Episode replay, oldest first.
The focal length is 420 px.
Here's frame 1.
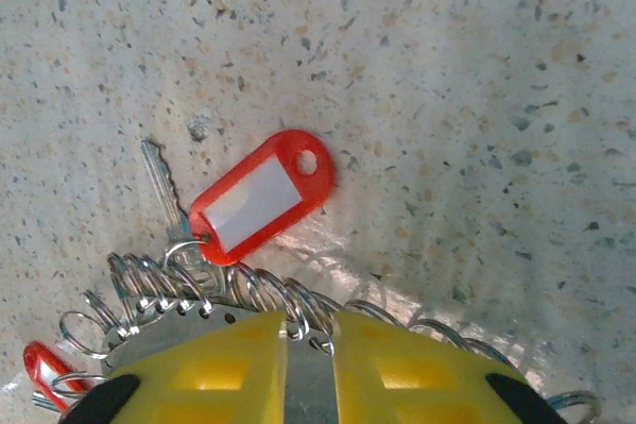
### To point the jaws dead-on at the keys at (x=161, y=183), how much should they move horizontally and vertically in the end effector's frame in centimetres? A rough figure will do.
left 5 cm; up 1 cm

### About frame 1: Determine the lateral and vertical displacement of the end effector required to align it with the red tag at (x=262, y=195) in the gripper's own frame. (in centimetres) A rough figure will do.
left 1 cm; up 2 cm

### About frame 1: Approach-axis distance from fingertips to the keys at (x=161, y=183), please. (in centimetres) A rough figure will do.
5 cm

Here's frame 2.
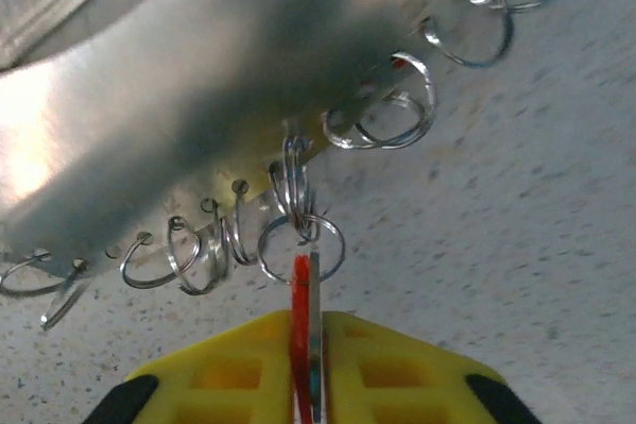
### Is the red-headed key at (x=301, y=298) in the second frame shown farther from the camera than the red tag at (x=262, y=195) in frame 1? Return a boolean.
false

